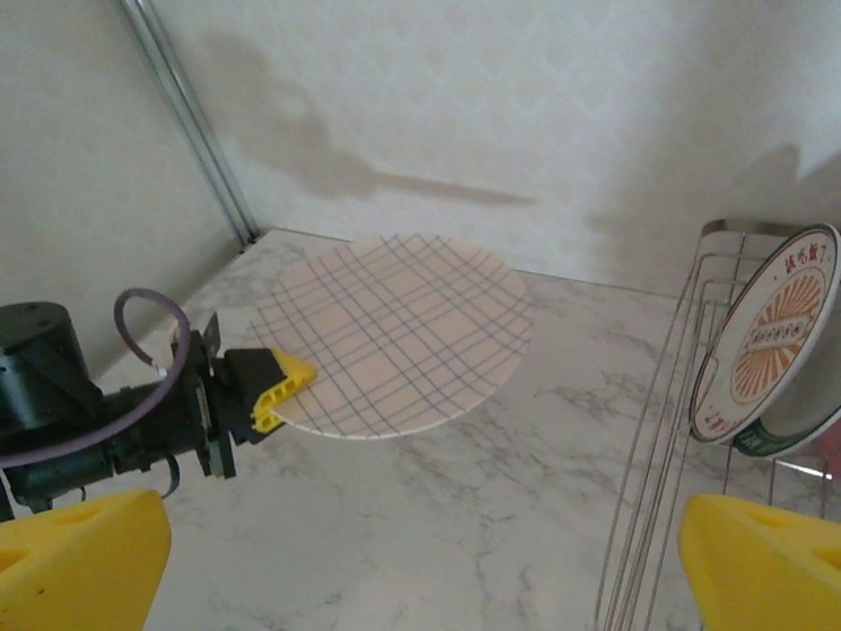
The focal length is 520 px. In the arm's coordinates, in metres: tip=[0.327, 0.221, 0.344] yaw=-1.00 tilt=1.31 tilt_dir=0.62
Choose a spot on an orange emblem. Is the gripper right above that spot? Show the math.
Orange emblem: pixel (775, 329)
Spot straight below the gripper: below the image
Gap right in the image ≈ 0.227 m
Gap up in the image ≈ 0.246 m
Image right, in the arm's axes = (cos(yaw), sin(yaw)) = (cos(-1.00), sin(-1.00)) = (0.540, -0.841)
Image up, in the arm's axes = (-sin(yaw), cos(yaw)) = (0.841, 0.540)
Move = gap right × image right + gap up × image up = 0.227 × (0.540, -0.841) + 0.246 × (0.841, 0.540) = (0.329, -0.058) m
Goal = tip + move = (0.327, 0.221) + (0.329, -0.058) = (0.656, 0.163) m
Length of the move = √(0.329² + (-0.058)²) = 0.334 m
Lined up (within 0.02 m)? 0.334 ≥ 0.02, so no
